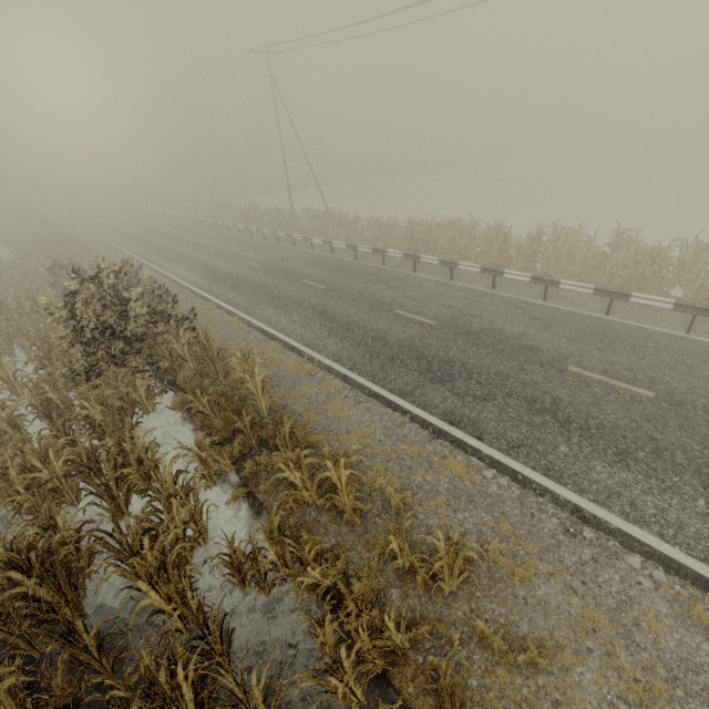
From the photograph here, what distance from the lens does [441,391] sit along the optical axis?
8.76 metres

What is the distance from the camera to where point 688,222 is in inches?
849

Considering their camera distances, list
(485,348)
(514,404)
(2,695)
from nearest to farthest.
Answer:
(2,695)
(514,404)
(485,348)

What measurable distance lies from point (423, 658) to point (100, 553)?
545 centimetres

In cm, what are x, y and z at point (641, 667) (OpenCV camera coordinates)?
(346, 377, 427)

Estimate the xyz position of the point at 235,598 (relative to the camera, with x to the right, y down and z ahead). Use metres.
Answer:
(-1.92, 3.93, 5.71)

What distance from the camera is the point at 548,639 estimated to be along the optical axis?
4582 mm

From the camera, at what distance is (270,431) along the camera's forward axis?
7.82 metres

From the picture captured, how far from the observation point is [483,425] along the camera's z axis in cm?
765

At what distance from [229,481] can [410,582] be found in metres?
4.32

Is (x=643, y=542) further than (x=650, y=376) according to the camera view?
No

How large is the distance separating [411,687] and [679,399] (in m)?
7.69

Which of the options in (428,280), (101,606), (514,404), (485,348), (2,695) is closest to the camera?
(2,695)

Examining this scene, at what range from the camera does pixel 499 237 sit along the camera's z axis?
14719 mm

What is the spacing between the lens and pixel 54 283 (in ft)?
60.5

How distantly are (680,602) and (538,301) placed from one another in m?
9.58

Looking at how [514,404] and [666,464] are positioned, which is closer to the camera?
[666,464]

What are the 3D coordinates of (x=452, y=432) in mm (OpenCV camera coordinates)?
(2112, 1682, 7637)

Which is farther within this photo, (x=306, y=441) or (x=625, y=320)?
(x=625, y=320)
